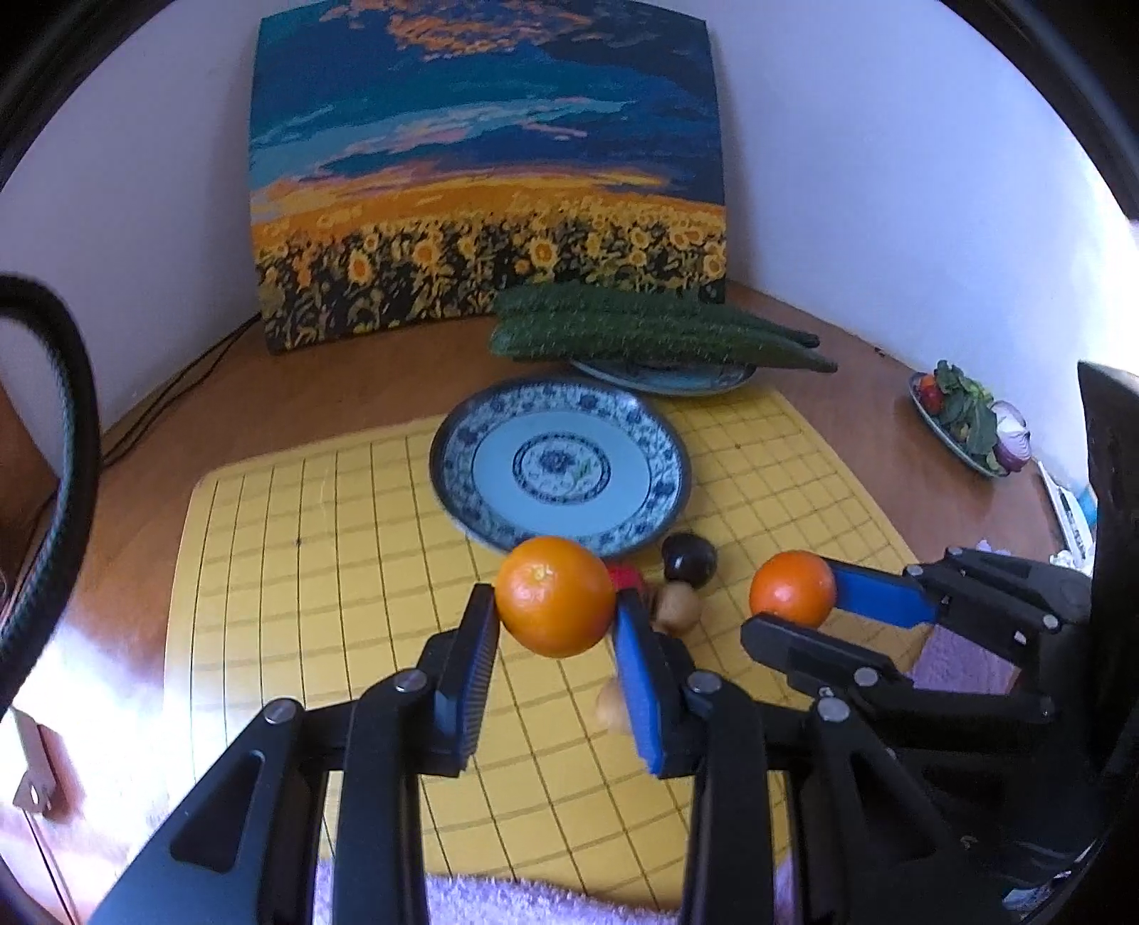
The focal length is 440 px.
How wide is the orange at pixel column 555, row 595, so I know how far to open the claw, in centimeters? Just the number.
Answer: 3
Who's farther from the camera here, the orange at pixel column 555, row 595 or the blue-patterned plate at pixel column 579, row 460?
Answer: blue-patterned plate
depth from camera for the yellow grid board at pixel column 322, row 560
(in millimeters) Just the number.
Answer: 207
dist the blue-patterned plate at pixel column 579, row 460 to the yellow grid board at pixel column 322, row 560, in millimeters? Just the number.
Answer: 158
